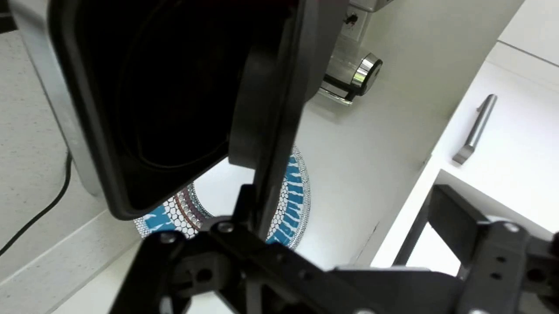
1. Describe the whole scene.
A large black object with a hollow interior and a silvery outer side fills the upper left, with black gripper parts along the bottom. Behind it, a round item with a blue, white and dark red pattern lies on a pale surface, and a clear container with a metallic end sits near the top. A white panel with a metal handle is on the right, and a thin black cord runs along the left.
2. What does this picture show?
It shows a close, tilted view of a dark, open container-like object held near a black gripper, with a patterned round item on the pale surface behind it.
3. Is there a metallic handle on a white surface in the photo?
Yes, on the right side.
4. Which sits in front relative to the camera, the point seen at (286, 104) or the surface at (357, 215)?
The point seen at (286, 104).
